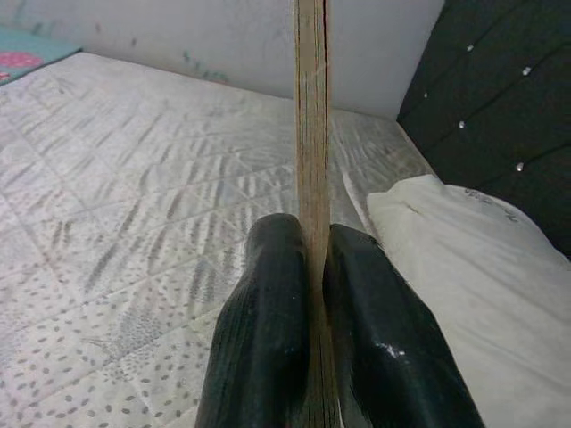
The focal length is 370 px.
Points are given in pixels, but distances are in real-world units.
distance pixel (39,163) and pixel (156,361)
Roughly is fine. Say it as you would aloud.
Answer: Fifty centimetres.
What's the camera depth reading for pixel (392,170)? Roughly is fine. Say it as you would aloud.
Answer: One hundred five centimetres.
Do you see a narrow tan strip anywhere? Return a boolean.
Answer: True
